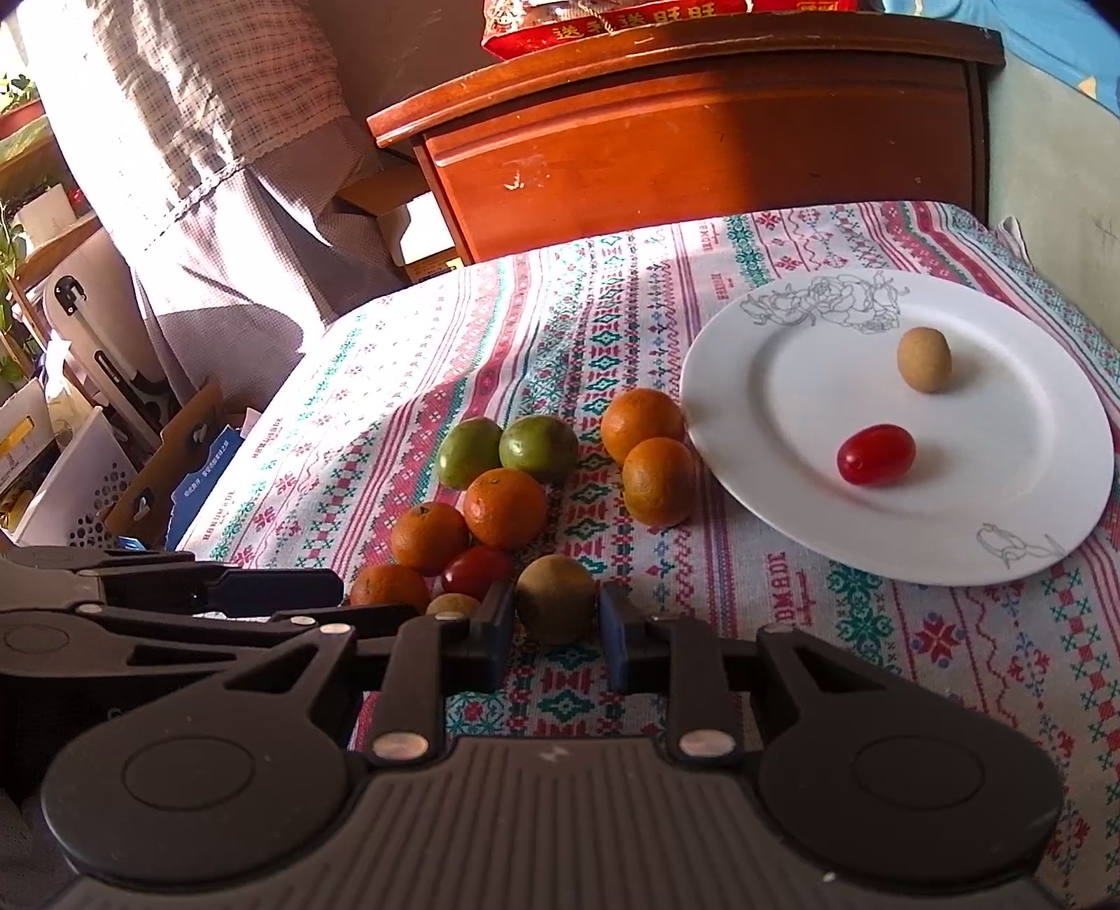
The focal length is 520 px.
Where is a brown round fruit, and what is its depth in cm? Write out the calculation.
Location: (558, 592)
Edge pixels: (556, 554), (556, 645)
Apparent size = 645 − 554 = 91 px
Physical size ≈ 2.6 cm
Distance from the camera = focal length × physical size / apparent size = 520 × 2.6 / 91 = 14.9 cm
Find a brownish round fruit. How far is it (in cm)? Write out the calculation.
Location: (659, 469)
Edge pixels: (658, 437), (658, 527)
Apparent size = 527 − 437 = 90 px
Physical size ≈ 3.1 cm
Distance from the camera = focal length × physical size / apparent size = 520 × 3.1 / 90 = 17.9 cm
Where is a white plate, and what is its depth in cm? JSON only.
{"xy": [768, 358], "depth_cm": 22.8}
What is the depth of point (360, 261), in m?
0.548
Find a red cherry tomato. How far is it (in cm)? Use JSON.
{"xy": [880, 453], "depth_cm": 15.4}
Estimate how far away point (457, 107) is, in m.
0.309
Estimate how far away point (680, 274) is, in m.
0.315
